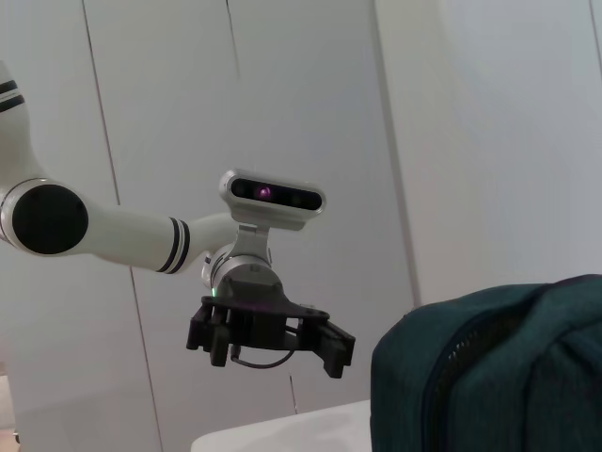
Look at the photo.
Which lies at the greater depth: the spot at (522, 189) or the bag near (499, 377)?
the spot at (522, 189)

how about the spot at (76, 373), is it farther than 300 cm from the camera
no

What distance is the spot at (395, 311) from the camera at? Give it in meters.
1.553 m

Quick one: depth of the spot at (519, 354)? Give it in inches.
10.0 in

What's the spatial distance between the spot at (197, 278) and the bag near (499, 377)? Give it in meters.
1.342 m

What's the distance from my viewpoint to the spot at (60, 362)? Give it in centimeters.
154.2 cm

